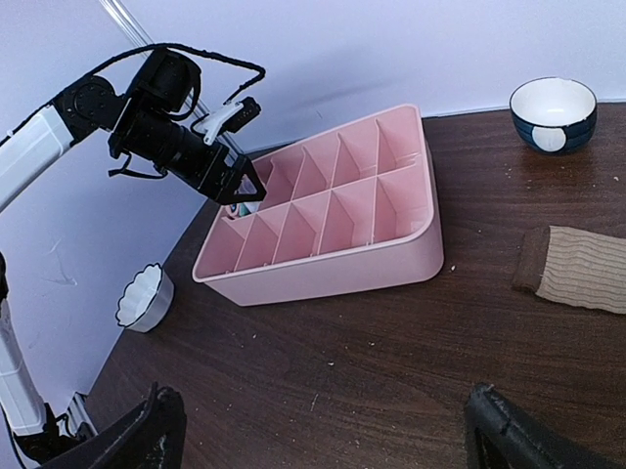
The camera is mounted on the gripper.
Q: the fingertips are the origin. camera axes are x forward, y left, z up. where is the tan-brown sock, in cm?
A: 15.3, -23.4, 2.3
